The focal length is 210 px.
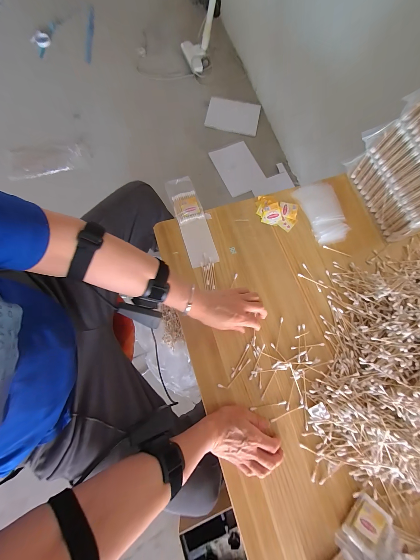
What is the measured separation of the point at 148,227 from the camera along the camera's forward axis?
24.13 inches

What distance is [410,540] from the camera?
36.3 cm

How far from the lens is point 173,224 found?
50.1 cm

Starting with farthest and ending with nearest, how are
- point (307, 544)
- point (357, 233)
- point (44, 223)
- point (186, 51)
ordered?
point (186, 51) > point (357, 233) > point (307, 544) > point (44, 223)

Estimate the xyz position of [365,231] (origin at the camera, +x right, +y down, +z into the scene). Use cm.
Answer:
(39.3, -12.3, 54.2)

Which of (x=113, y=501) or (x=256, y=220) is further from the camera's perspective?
(x=256, y=220)

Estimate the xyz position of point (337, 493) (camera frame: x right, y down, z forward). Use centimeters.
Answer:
(22.9, 38.4, 38.6)

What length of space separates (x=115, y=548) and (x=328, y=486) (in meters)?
0.369

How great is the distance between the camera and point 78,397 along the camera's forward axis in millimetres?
385

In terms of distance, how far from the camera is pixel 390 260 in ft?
1.628

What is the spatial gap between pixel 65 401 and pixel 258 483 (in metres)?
0.374

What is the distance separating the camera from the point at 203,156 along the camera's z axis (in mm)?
1251

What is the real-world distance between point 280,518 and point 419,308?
0.459 meters

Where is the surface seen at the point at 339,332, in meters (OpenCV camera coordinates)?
(0.272, 0.111, 0.451)

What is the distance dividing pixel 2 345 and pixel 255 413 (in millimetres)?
399

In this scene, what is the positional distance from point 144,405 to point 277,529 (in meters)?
0.317

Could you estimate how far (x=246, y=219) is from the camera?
512mm

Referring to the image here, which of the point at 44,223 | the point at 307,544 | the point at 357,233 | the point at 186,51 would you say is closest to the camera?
the point at 44,223

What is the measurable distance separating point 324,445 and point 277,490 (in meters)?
0.117

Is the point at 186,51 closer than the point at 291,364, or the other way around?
the point at 291,364

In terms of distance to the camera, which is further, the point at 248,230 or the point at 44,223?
the point at 248,230

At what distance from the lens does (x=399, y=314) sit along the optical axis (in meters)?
0.406

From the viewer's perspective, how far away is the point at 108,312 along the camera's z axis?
461 millimetres
